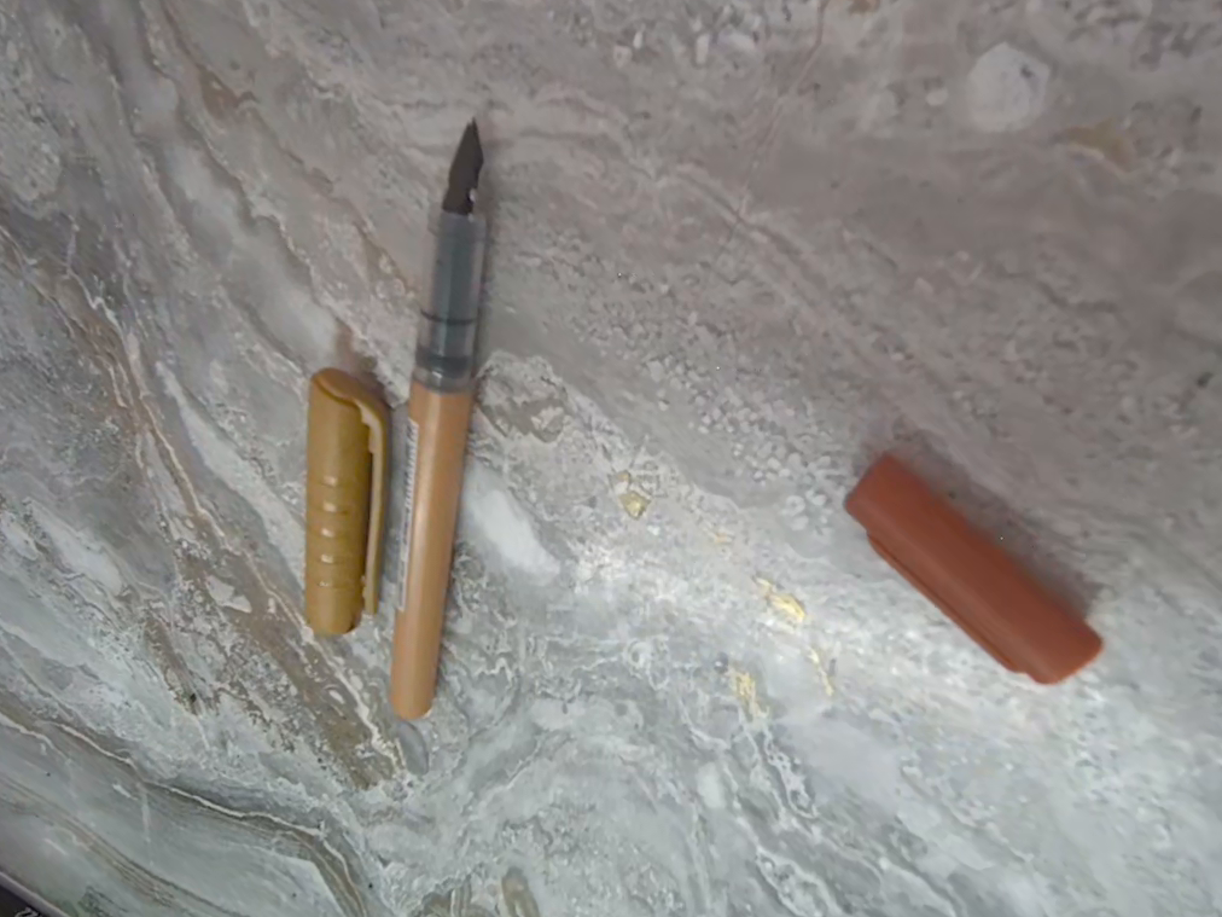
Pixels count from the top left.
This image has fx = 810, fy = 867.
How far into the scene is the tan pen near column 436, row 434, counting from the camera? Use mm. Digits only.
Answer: 160
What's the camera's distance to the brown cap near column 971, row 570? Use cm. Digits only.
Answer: 12.6
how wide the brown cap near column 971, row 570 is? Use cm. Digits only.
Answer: 1.3
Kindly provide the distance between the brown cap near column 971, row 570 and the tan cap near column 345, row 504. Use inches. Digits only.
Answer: 5.0
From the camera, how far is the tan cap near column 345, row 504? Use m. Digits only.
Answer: 0.178
